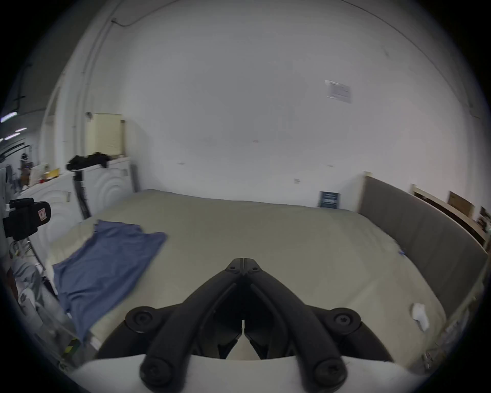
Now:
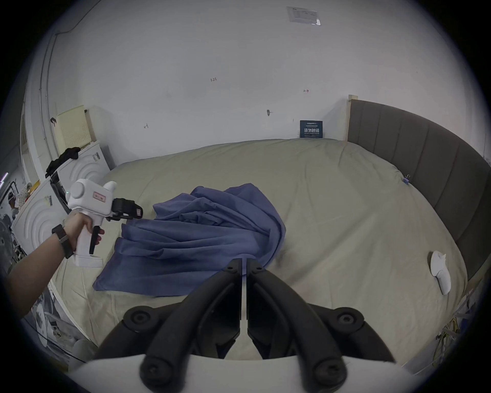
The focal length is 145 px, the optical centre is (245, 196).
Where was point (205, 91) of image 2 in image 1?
[246, 150]
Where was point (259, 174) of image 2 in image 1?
[293, 243]
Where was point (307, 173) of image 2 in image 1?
[329, 246]
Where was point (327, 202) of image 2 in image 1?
[343, 271]
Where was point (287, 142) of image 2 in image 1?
[309, 211]
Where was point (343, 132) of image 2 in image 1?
[356, 204]
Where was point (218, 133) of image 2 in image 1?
[249, 190]
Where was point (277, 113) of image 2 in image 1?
[302, 182]
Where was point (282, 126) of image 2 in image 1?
[305, 194]
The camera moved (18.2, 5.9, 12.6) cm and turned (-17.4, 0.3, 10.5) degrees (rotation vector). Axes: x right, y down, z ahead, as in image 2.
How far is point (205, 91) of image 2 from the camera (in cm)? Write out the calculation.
In image 1: (246, 150)
Lens distortion: too large to triangulate
Depth by eye ≈ 79.8 cm
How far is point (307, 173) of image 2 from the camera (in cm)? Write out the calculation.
In image 1: (329, 246)
Lens distortion: too large to triangulate
Depth by eye ≈ 48.9 cm
